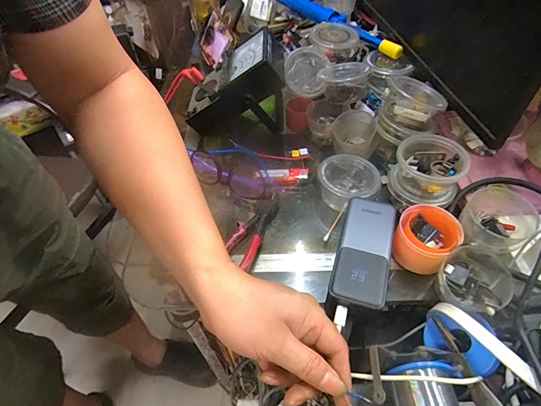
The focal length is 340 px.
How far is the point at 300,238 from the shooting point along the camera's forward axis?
415 millimetres

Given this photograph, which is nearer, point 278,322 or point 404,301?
point 278,322

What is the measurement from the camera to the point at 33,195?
565 mm

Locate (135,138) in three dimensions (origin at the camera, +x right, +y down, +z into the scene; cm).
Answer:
(-12.7, -6.1, 31.6)

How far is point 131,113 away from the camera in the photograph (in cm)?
32.1

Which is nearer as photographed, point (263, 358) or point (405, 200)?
point (263, 358)

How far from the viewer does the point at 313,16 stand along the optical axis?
0.619 metres

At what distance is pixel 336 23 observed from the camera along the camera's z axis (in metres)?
0.558

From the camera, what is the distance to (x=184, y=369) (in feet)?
3.332

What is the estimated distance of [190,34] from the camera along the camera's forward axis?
1036mm

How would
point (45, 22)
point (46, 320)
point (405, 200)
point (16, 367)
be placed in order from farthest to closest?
point (46, 320) → point (16, 367) → point (405, 200) → point (45, 22)

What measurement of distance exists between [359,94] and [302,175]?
0.526 ft

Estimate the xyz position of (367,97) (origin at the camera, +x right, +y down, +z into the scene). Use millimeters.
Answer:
(148, -162, 508)

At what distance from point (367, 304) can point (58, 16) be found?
13.85 inches

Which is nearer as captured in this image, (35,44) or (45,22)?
(45,22)

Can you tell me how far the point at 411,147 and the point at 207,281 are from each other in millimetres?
305

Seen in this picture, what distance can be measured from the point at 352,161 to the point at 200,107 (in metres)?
0.247

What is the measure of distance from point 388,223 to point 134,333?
87.6 cm

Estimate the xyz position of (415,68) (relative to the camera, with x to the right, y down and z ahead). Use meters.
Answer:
(0.219, -0.202, 0.497)

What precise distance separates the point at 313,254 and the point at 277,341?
15.6cm

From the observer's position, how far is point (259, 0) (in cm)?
67.8

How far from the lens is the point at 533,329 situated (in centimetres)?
31.8

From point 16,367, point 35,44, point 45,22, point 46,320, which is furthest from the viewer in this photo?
point 46,320
